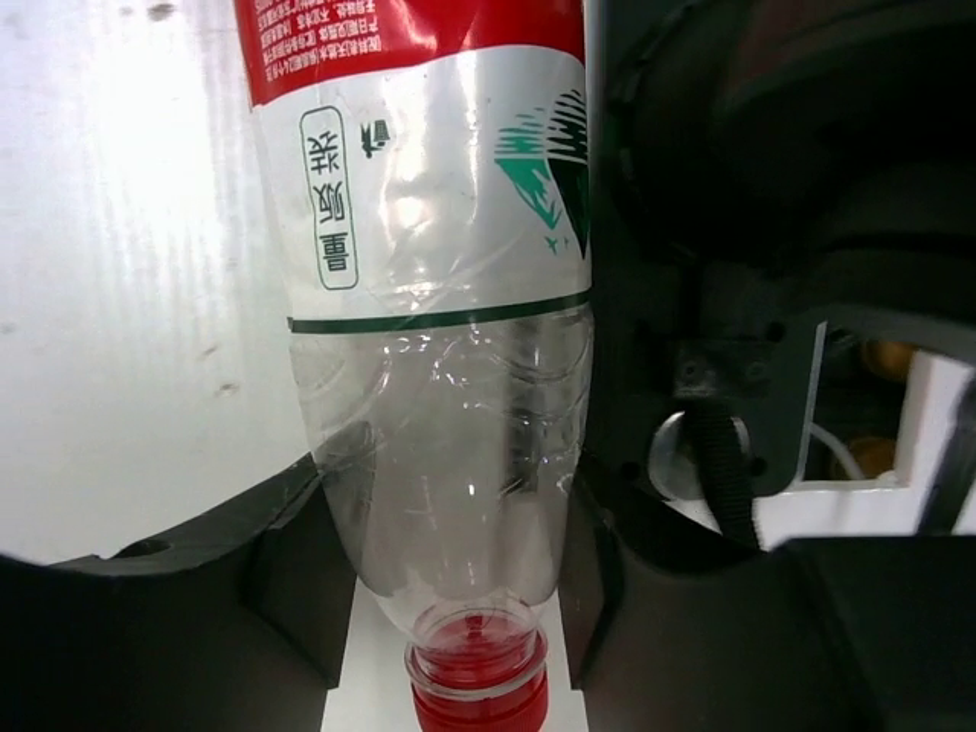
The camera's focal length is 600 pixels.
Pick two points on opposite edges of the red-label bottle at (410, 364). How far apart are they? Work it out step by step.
Physical span ≈ 5.4 cm
Edge pixels: (294, 366), (591, 363)
Span in the image = √((591 - 294)² + (366 - 363)²) = 297 px
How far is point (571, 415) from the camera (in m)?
0.110
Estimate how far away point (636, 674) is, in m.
0.071
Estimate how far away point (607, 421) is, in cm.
16.1
